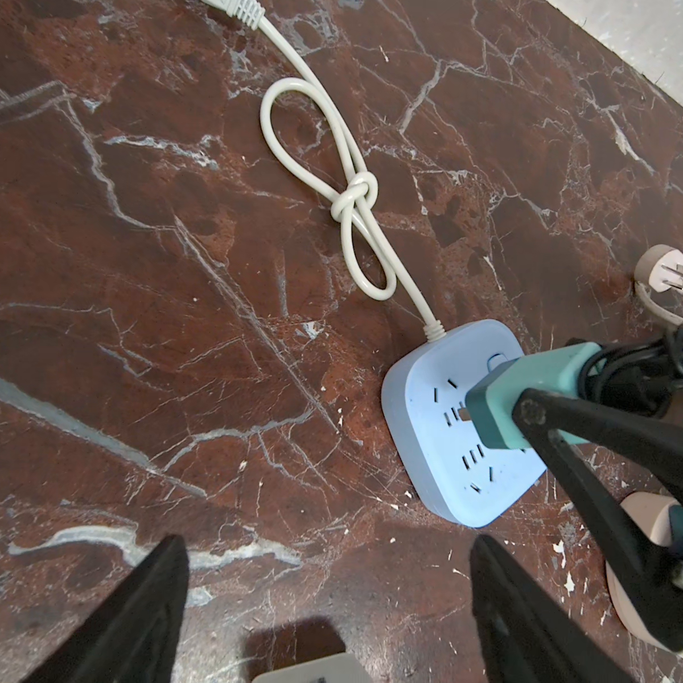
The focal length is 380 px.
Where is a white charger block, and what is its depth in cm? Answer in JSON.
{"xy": [469, 480], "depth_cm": 21.2}
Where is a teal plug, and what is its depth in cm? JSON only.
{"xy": [545, 371], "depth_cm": 14.8}
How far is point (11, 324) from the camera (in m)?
0.167
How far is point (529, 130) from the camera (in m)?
0.332
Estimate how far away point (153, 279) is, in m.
0.193
